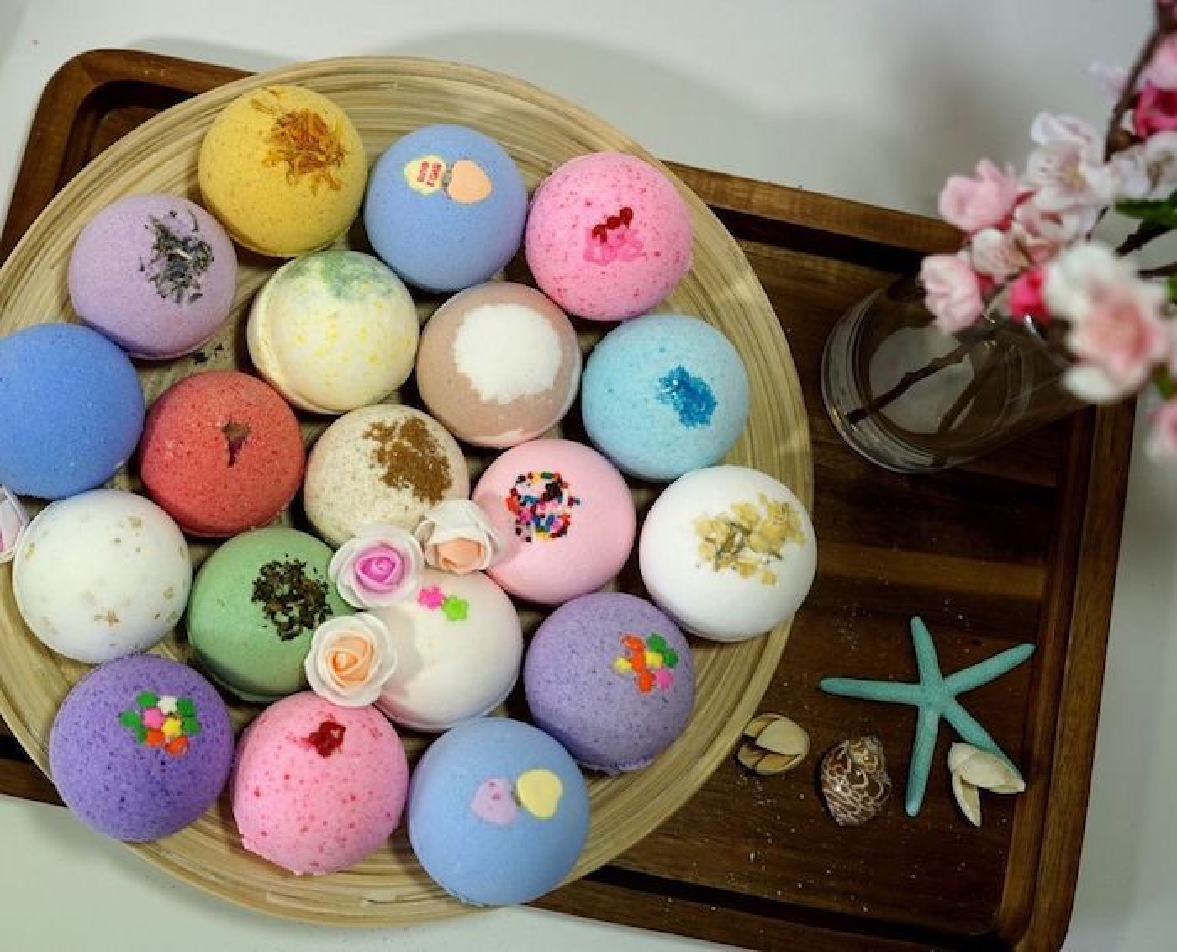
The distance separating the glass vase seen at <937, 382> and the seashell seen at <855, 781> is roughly 6.2 inches.
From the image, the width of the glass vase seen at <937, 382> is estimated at 2.9 inches.
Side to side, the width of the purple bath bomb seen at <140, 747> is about 2.5 inches.
